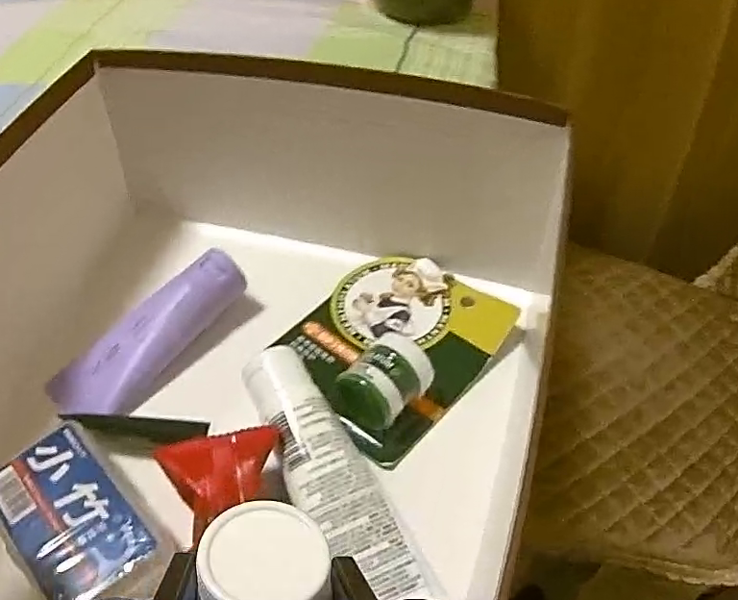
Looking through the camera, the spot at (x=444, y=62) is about 22 inches away.
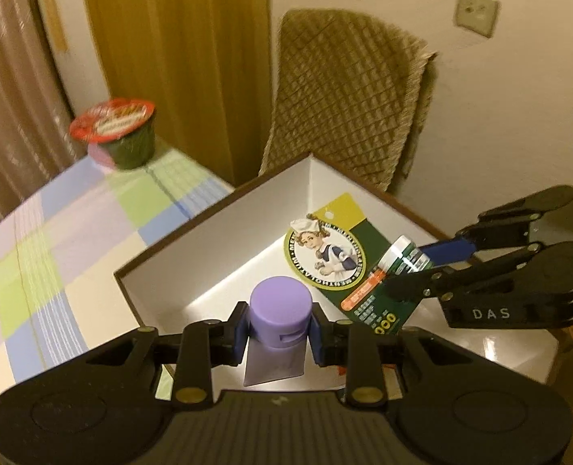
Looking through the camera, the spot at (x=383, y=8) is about 20 inches away.
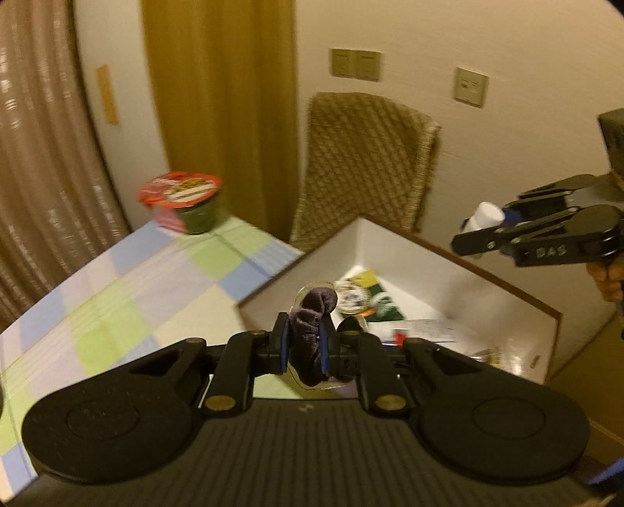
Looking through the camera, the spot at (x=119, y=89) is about 25 inches away.
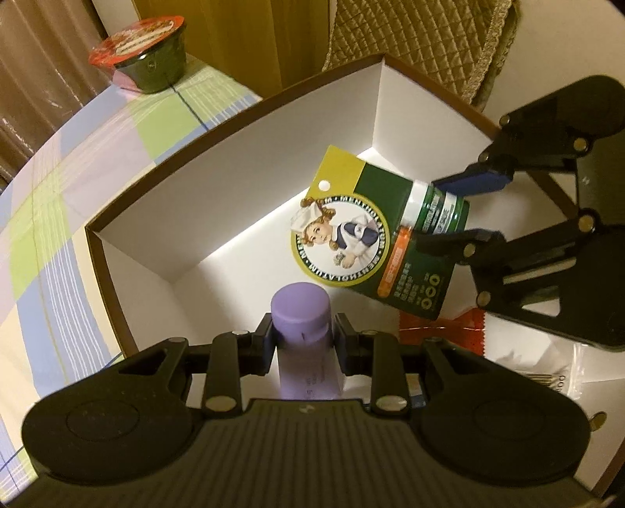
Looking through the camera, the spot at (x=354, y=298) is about 9 inches away.
